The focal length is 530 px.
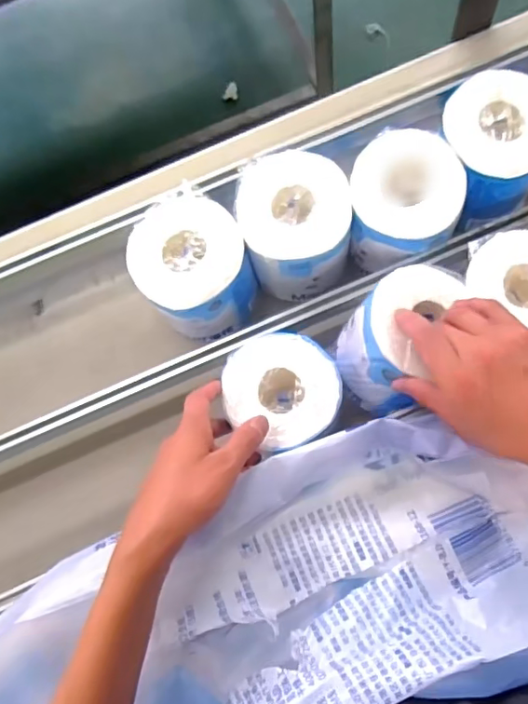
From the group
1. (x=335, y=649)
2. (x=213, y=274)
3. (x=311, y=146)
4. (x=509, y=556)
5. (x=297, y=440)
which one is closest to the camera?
(x=335, y=649)

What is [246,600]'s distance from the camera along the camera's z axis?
41.7 centimetres

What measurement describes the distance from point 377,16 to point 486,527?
2.409 metres

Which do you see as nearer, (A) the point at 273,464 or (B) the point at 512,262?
(A) the point at 273,464

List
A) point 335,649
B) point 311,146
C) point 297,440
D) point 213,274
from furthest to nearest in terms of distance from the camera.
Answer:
point 311,146 > point 213,274 > point 297,440 > point 335,649

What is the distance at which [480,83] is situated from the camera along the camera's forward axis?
56.6 cm

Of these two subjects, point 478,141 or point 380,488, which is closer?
point 380,488

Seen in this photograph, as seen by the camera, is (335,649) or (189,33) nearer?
(335,649)

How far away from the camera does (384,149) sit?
0.554 m

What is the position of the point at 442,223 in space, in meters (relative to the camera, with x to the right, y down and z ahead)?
(0.174, -0.119, 0.526)

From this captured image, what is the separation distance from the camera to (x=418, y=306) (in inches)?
18.30

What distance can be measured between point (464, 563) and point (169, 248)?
0.404 meters

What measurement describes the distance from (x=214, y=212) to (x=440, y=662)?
0.449 metres

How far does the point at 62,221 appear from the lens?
2.396 feet

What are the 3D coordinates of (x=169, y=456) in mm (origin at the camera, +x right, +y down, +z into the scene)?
(-71, 82, 405)

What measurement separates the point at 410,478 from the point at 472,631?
136mm

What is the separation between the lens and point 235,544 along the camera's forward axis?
0.436 metres

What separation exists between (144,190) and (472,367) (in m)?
0.511

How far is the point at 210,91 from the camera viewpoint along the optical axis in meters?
1.984

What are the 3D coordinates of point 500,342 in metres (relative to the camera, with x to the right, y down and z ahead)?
(0.177, -0.006, 0.388)

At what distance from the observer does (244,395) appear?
499 millimetres

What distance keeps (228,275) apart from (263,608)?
0.314 m

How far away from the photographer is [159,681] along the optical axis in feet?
1.383
